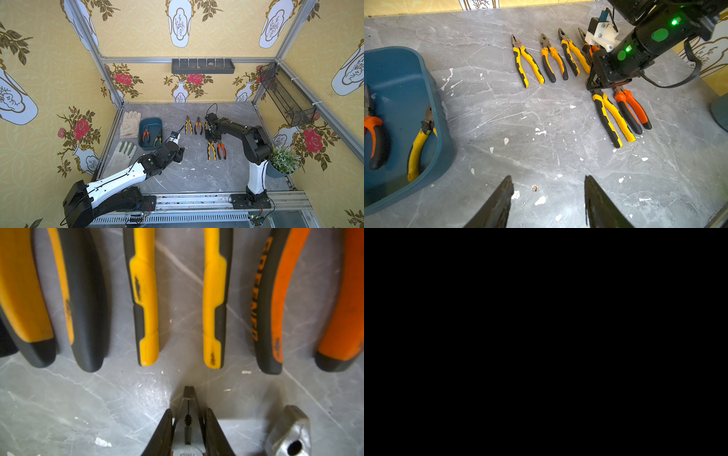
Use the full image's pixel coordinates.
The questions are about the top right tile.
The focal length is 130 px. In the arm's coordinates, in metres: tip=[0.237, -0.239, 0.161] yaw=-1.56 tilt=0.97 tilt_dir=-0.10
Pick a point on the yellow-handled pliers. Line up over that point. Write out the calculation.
Yellow-handled pliers: pixel (605, 118)
Spot straight below the gripper: (533, 182)
Gap right in the picture: about 0.157 m
Gap up in the picture: about 0.122 m
Picture right, in the arm's axes = (cos(yaw), sin(yaw)) = (cos(-1.56), sin(-1.56)) = (0.011, -1.000)
Picture up, in the arm's axes = (-sin(yaw), cos(yaw)) = (1.000, 0.011)
Move = gap right * picture right + gap up * picture up = 0.157 * (0.011, -1.000) + 0.122 * (1.000, 0.011) = (0.124, -0.156) m
Goal = tip + move = (0.237, -0.239) + (0.124, -0.156) = (0.361, -0.395) m
Length of the move = sqrt(0.124^2 + (-0.156)^2) = 0.199 m
Already lined up (within 0.02 m)? 0.199 >= 0.02, so no
